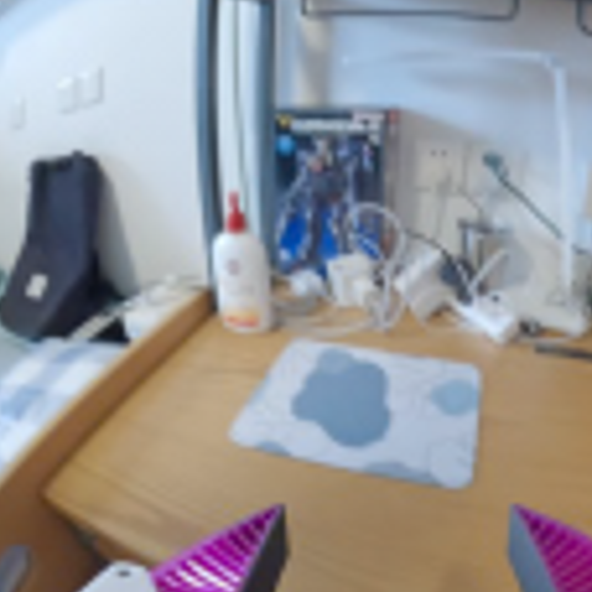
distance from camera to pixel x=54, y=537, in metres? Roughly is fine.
0.43 metres

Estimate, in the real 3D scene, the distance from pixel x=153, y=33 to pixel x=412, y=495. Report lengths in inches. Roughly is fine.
39 inches

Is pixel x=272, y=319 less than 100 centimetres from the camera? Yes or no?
yes

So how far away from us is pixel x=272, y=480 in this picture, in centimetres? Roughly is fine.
42 centimetres

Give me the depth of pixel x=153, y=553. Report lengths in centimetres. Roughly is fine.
35 centimetres

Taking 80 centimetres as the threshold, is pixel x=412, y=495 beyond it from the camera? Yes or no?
no

